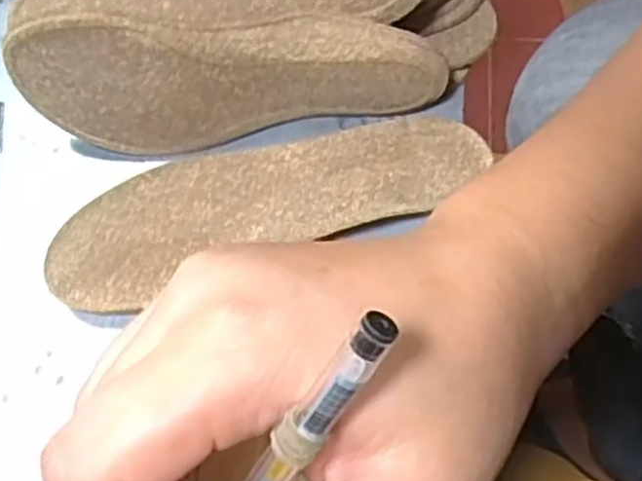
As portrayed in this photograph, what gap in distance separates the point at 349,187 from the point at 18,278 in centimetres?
18.8

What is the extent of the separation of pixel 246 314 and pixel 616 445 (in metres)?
0.564

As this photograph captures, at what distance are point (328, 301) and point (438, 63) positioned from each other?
10.11 inches

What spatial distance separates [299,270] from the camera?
200 millimetres

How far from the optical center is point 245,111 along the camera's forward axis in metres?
0.438

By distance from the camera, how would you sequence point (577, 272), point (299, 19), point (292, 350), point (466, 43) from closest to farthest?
point (292, 350) → point (577, 272) → point (299, 19) → point (466, 43)

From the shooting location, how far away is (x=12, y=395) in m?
0.386

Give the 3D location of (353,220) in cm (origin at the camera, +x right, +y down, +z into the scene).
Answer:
(1.7, -1.0, 39.6)

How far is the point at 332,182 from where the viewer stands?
1.383ft

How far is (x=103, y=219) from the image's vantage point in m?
0.423

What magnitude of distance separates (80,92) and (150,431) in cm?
29.7

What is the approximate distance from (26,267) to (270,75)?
6.73 inches

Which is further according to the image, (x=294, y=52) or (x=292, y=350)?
(x=294, y=52)

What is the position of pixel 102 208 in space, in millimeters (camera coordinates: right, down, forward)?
(-121, -18, 426)

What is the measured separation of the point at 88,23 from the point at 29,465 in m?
0.224

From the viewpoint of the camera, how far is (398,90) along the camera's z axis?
42.8cm

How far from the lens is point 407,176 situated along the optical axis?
1.391ft

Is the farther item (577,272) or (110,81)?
(110,81)

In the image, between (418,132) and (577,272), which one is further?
(418,132)

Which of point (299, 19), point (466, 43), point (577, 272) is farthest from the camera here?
point (466, 43)

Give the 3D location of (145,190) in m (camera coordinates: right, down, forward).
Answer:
(-0.099, -0.028, 0.434)

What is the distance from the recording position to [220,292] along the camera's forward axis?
189 mm

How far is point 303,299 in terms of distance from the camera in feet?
0.619
